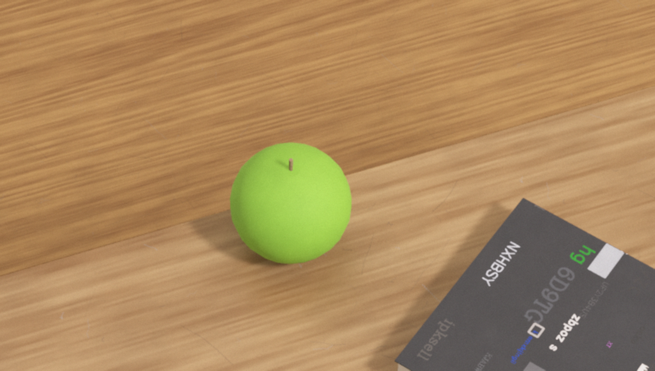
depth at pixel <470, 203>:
1.56 metres
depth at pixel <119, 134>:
2.76 metres
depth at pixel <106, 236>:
2.67 metres
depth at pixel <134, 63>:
2.82 metres
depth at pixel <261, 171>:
1.49 metres
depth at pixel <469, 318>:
1.47 metres
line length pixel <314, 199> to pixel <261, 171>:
0.04 metres
